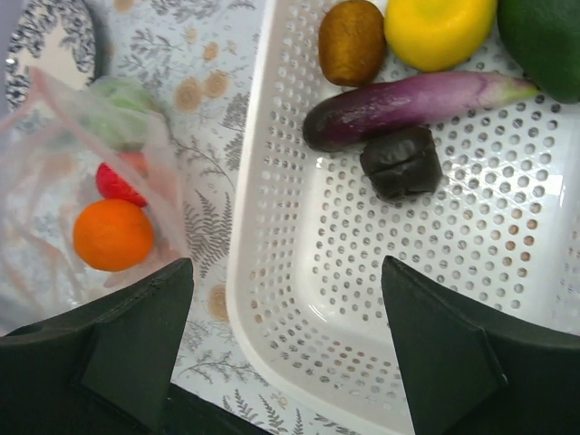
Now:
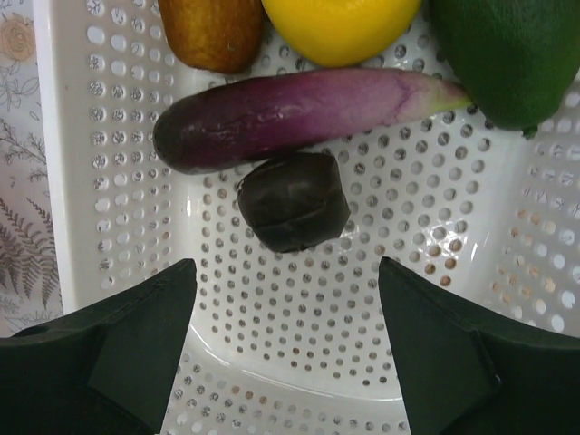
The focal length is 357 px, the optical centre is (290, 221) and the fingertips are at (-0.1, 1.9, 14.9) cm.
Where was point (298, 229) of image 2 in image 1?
[404, 173]
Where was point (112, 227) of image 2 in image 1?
[268, 193]
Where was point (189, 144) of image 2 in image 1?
[329, 122]
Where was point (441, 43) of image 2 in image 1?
[510, 53]
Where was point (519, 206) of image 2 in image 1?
out of view
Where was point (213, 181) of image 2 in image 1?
[335, 167]
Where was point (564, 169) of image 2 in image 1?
out of view
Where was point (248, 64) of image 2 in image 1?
[371, 79]
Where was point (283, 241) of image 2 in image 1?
[391, 185]
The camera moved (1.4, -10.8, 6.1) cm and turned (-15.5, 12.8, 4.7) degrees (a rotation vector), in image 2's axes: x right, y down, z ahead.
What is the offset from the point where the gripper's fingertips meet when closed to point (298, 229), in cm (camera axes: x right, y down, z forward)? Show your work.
Match in image 1: (404, 173)
Lens distortion: small
With the camera's turn undone = (404, 173) rotated by (15.5, -12.8, -4.7) degrees = (317, 66)
Shift in y = 66 - 229 = -163 px
Pixels from centre = 66 - 221 = -155 px
Depth = (focal length · move down - pixels from centre · move ahead) / shift = (357 · (-10.8) - (-155) · 6.1) / (-163) = (-3855.6 - (-945.5)) / (-163) = -2910.1 / (-163) = 17.9 cm
Right of the camera = (x - centre x) · depth / focal length = (298 - 290) · 17.9 / 357 = 0.4 cm
Down from the camera = (y - centre y) · depth / focal length = (229 - 221) · 17.9 / 357 = 0.4 cm
From the fingertips = (right, down, depth) - fingertips = (0.4, 0.4, 17.9) - (-0.1, 1.9, 14.9) = (0.5, -1.5, 3.0) cm
Between the fingers? no
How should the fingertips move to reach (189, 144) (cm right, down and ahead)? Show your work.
Match in image 1: (329, 122)
Lens distortion: small
With the camera's turn undone = (329, 122) rotated by (15.5, -12.8, -4.7) degrees = (235, 6)
Shift in y = 6 - 144 = -138 px
Pixels from centre = 6 - 221 = -215 px
Depth = (focal length · move down - pixels from centre · move ahead) / shift = (357 · (-10.8) - (-215) · 6.1) / (-138) = (-3855.6 - (-1311.5)) / (-138) = -2544.1 / (-138) = 18.4 cm
Right of the camera = (x - centre x) · depth / focal length = (189 - 290) · 18.4 / 357 = -5.2 cm
Down from the camera = (y - centre y) · depth / focal length = (144 - 221) · 18.4 / 357 = -4.0 cm
From the fingertips = (right, down, depth) - fingertips = (-5.2, -4.0, 18.4) - (-0.1, 1.9, 14.9) = (-5.1, -5.9, 3.5) cm
Between the fingers? no
